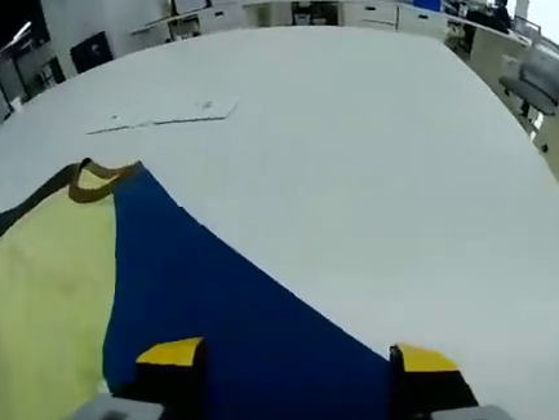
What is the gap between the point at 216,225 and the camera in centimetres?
22.5

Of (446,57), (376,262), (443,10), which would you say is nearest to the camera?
(376,262)

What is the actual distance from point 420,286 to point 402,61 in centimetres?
50.3

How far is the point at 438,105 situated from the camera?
337 millimetres

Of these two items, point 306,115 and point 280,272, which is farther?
point 306,115

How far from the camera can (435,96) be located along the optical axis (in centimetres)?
35.7

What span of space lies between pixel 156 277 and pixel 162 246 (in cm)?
2.9

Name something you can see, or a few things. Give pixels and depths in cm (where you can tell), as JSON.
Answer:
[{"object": "blue sleeve", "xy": [256, 366]}, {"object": "table", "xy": [384, 145], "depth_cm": 27.6}]

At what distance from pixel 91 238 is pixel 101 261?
1.54 inches

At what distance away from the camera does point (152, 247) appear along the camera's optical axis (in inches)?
8.03

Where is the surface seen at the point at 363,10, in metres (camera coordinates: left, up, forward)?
(-0.590, 1.472, 1.536)

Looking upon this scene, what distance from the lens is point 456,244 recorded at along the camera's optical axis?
18.6 cm

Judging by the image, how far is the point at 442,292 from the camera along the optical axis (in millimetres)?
163

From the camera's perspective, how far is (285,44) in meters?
0.58

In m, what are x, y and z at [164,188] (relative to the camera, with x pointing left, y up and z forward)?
(0.120, 0.023, 0.265)

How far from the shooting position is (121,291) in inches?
7.05

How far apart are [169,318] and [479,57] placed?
11.285 ft

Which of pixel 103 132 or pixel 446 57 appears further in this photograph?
pixel 446 57
